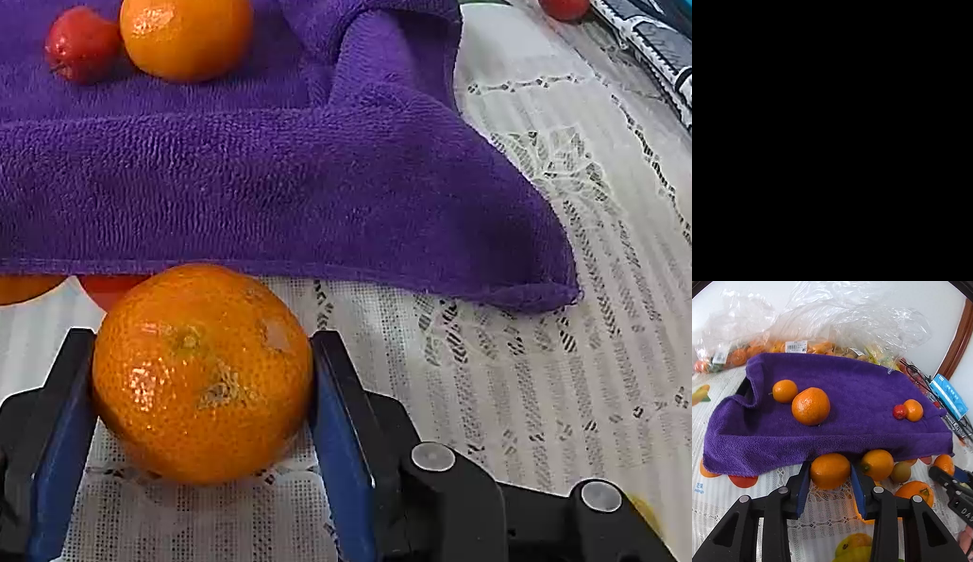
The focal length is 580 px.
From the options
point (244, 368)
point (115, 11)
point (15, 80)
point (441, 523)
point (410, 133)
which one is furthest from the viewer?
point (115, 11)

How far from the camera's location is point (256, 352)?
0.10 m

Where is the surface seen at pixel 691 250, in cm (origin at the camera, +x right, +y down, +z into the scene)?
(11.3, -0.5, 16.3)

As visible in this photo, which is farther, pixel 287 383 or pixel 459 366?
pixel 459 366

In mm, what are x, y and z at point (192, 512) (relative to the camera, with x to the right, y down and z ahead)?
(-29, 48, 109)

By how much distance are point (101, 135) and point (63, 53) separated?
65 mm

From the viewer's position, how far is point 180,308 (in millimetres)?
100

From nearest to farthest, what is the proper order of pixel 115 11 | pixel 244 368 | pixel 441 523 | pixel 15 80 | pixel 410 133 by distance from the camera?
pixel 441 523 < pixel 244 368 < pixel 410 133 < pixel 15 80 < pixel 115 11

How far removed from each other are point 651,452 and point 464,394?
5.4cm

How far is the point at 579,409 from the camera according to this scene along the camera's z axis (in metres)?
0.13

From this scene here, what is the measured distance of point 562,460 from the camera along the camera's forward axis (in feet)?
0.41

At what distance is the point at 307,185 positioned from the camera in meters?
0.12

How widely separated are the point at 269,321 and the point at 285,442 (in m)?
0.02

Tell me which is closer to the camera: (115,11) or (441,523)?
(441,523)

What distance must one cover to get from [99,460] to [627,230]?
0.16 metres

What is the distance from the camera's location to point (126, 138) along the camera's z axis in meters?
0.11

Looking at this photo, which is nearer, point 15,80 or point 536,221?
point 536,221

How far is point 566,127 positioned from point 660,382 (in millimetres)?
92

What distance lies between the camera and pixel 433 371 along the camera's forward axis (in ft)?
0.44

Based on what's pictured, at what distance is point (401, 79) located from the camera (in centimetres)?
13.3

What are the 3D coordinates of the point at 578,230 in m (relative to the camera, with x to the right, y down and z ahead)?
(0.070, -0.013, 0.162)

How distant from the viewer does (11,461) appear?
0.07m
